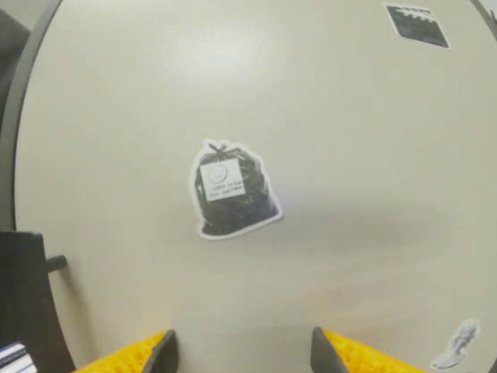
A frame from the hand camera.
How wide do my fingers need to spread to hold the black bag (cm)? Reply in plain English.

Roughly 3 centimetres.

